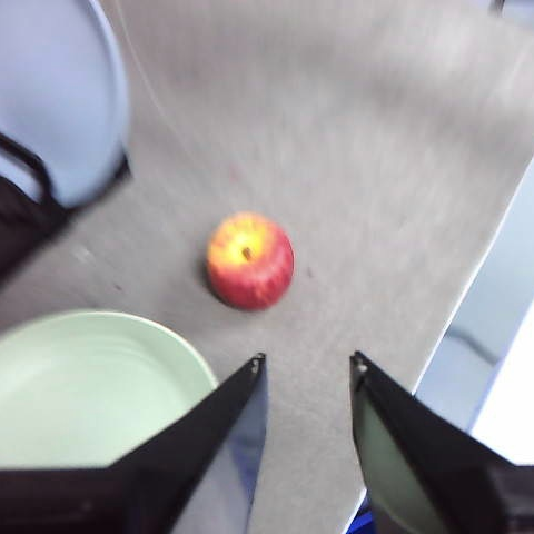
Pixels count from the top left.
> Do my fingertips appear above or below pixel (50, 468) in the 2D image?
above
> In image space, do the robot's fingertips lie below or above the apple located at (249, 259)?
below
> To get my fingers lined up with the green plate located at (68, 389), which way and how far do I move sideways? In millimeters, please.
left 176
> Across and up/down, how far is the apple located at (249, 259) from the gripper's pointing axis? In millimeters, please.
left 45, down 56
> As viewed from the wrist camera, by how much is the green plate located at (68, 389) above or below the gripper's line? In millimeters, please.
down 142
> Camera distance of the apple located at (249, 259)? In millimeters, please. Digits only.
382
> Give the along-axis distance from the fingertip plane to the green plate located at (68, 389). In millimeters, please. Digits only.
202
